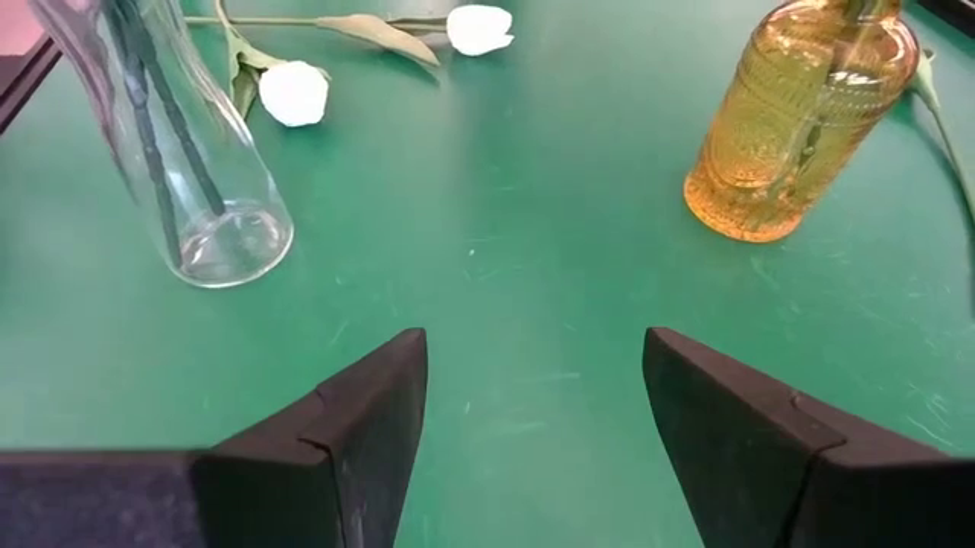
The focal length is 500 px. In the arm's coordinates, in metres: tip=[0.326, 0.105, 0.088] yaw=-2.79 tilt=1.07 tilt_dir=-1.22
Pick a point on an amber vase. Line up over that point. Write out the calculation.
Amber vase: pixel (800, 124)
Where the gripper would land: (519, 493)
Offset right in the picture ~ 0.118 m
Offset up in the picture ~ 0.125 m
Picture right, in the arm's axes = (cos(yaw), sin(yaw)) = (cos(-2.79), sin(-2.79)) = (-0.939, -0.344)
Picture up, in the arm's axes = (-sin(yaw), cos(yaw)) = (0.344, -0.939)
Move = offset right * picture right + offset up * picture up = 0.118 * (-0.939, -0.344) + 0.125 * (0.344, -0.939) = (-0.068, -0.158) m
New position = tip + move = (0.326, 0.105) + (-0.068, -0.158) = (0.258, -0.053) m
Length of the move = sqrt((-0.068)**2 + (-0.158)**2) = 0.172 m
Lined up before the move (within 0.02 m)? 0.172 >= 0.02, so no
